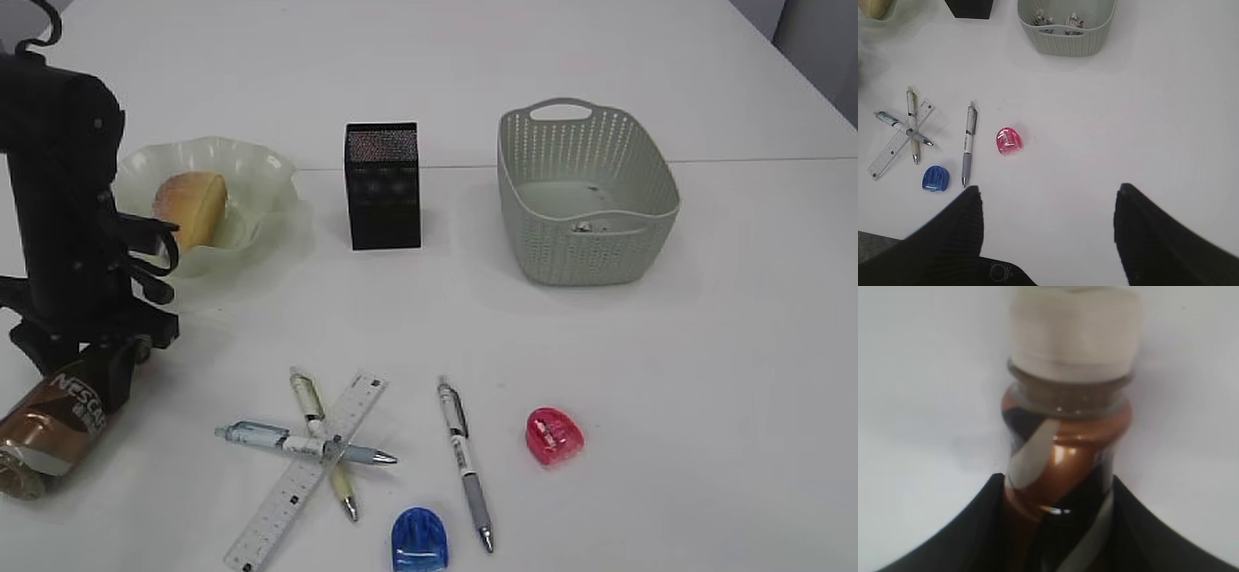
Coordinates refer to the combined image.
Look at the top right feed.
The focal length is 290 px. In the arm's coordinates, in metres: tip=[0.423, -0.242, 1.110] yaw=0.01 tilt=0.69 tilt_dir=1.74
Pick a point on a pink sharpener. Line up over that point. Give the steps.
Pink sharpener: pixel (1008, 141)
Spot straight below the gripper: (1071, 202)
Error right in the picture ≈ -0.097 m
Error up in the picture ≈ 0.097 m
Picture right, in the arm's axes = (cos(yaw), sin(yaw)) = (cos(0.01), sin(0.01)) = (1.000, 0.010)
Picture up, in the arm's axes = (-sin(yaw), cos(yaw)) = (-0.010, 1.000)
Move = error right * picture right + error up * picture up = -0.097 * (1.000, 0.010) + 0.097 * (-0.010, 1.000) = (-0.098, 0.096) m
New position = tip + move = (0.423, -0.242) + (-0.098, 0.096) = (0.325, -0.146) m
Length of the move = sqrt((-0.098)^2 + 0.096^2) = 0.137 m
Lined up before the move (within 0.02 m)? 0.137 >= 0.02, so no
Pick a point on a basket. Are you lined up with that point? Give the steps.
Basket: pixel (1066, 37)
Spot straight below the gripper: (1071, 202)
Error right in the picture ≈ 0.002 m
Error up in the picture ≈ 0.246 m
Picture right, in the arm's axes = (cos(yaw), sin(yaw)) = (cos(0.01), sin(0.01)) = (1.000, 0.010)
Picture up, in the arm's axes = (-sin(yaw), cos(yaw)) = (-0.010, 1.000)
Move = error right * picture right + error up * picture up = 0.002 * (1.000, 0.010) + 0.246 * (-0.010, 1.000) = (0.000, 0.246) m
New position = tip + move = (0.423, -0.242) + (0.000, 0.246) = (0.423, 0.004) m
Length of the move = sqrt(0.000^2 + 0.246^2) = 0.246 m
Lined up (within 0.02 m)? 0.246 >= 0.02, so no
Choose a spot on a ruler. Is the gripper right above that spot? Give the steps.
Ruler: pixel (900, 140)
Spot straight below the gripper: (1071, 202)
Error right in the picture ≈ -0.282 m
Error up in the picture ≈ 0.106 m
Picture right, in the arm's axes = (cos(yaw), sin(yaw)) = (cos(0.01), sin(0.01)) = (1.000, 0.010)
Picture up, in the arm's axes = (-sin(yaw), cos(yaw)) = (-0.010, 1.000)
Move = error right * picture right + error up * picture up = -0.282 * (1.000, 0.010) + 0.106 * (-0.010, 1.000) = (-0.283, 0.103) m
New position = tip + move = (0.423, -0.242) + (-0.283, 0.103) = (0.140, -0.139) m
Length of the move = sqrt((-0.283)^2 + 0.103^2) = 0.301 m
Lined up (within 0.02 m)? 0.301 >= 0.02, so no
